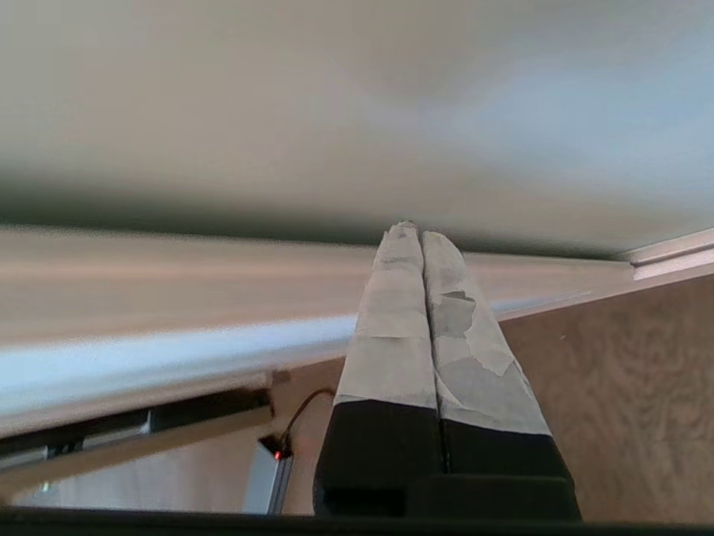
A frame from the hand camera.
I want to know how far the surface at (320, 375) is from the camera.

The depth is 119.1 centimeters.

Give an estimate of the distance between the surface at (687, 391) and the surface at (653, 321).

They're about 11.2 centimeters apart.

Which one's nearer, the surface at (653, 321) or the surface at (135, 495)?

The surface at (653, 321) is closer.

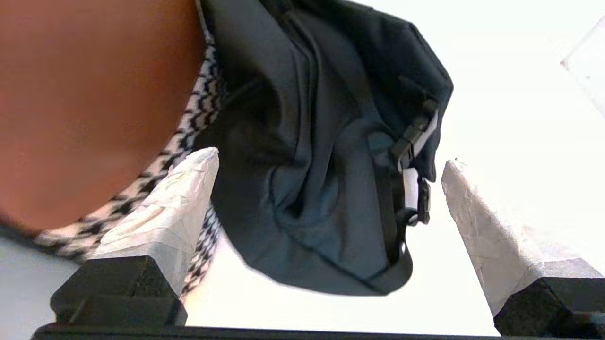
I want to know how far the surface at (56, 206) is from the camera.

The depth is 16.1 centimeters.

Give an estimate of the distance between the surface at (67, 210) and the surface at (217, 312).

They're about 24.8 centimeters apart.

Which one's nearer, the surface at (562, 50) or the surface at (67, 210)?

The surface at (67, 210) is closer.

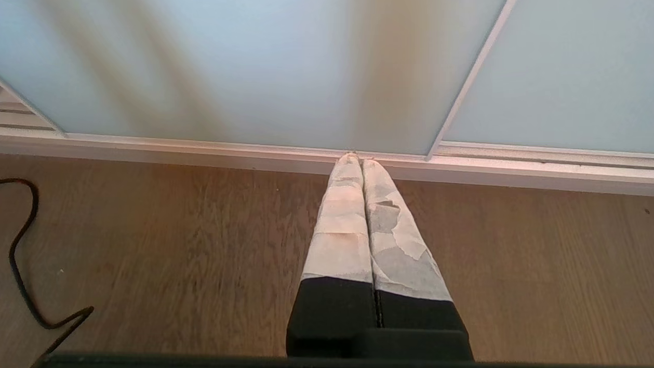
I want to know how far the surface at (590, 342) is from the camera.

The depth is 68.2 centimeters.

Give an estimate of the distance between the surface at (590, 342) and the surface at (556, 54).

They're about 59.8 centimeters apart.

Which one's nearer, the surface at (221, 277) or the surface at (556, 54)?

The surface at (556, 54) is closer.

